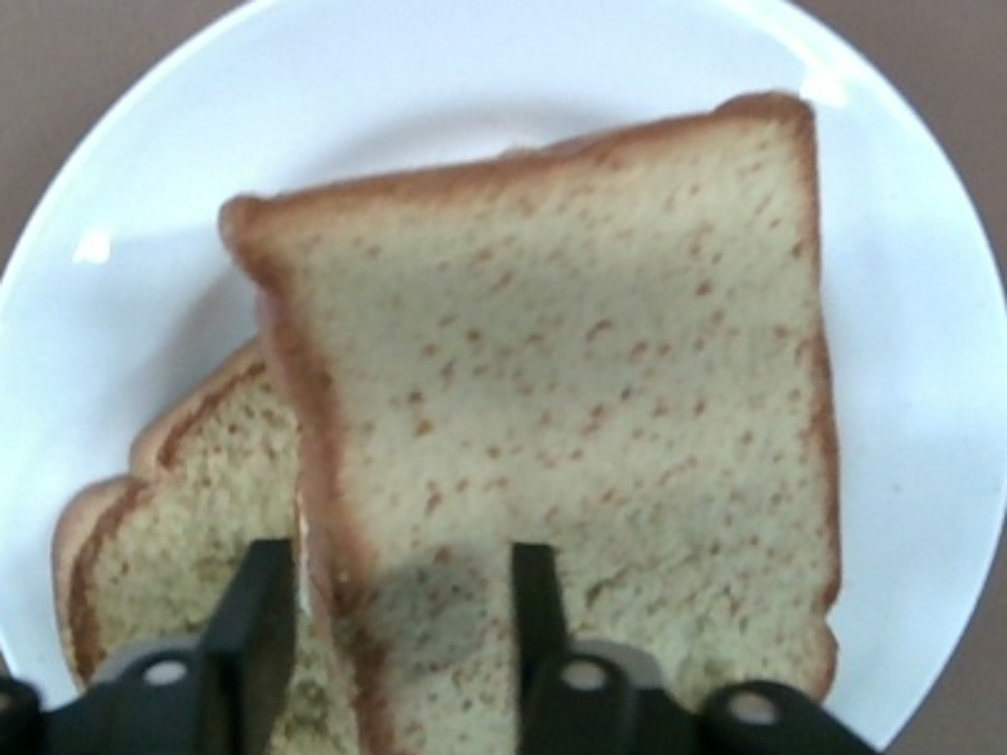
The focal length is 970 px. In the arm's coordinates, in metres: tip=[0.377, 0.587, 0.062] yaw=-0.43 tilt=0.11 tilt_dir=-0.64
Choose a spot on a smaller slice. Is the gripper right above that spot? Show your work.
Smaller slice: at (178, 521)
Spot straight below the gripper: (404, 572)
Offset right in the picture ≈ -0.044 m
Offset up in the picture ≈ 0.002 m
Picture right, in the arm's axes = (cos(yaw), sin(yaw)) = (cos(-0.43), sin(-0.43)) = (0.909, -0.417)
Picture up, in the arm's axes = (-sin(yaw), cos(yaw)) = (0.417, 0.909)
Move = offset right × picture right + offset up × picture up = -0.044 × (0.909, -0.417) + 0.002 × (0.417, 0.909) = (-0.039, 0.020) m
Target = tip + move = (0.377, 0.587) + (-0.039, 0.020) = (0.338, 0.607) m
Distance to move = √((-0.039)² + 0.020²) = 0.044 m
Lined up (within 0.02 m)? 0.044 ≥ 0.02, so no
